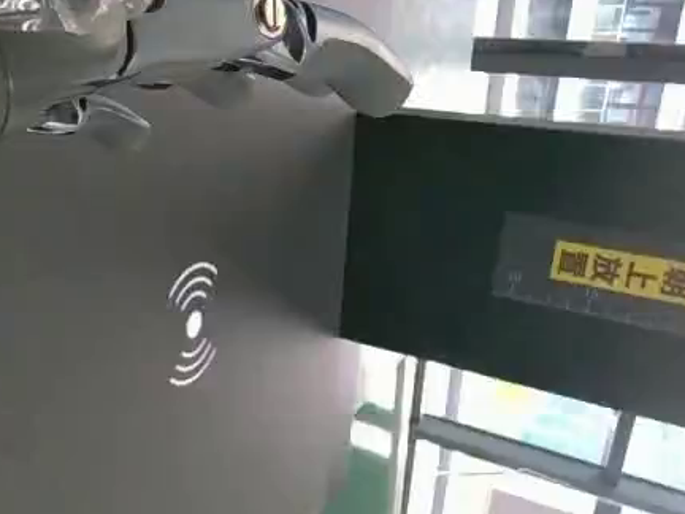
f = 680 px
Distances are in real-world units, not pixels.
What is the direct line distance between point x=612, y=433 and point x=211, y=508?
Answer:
235.9 cm.
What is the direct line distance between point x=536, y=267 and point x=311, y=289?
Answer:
11.9 cm.
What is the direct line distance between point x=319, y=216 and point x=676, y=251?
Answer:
17.2 cm.
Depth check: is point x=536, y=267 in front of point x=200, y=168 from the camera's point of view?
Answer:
Nope.
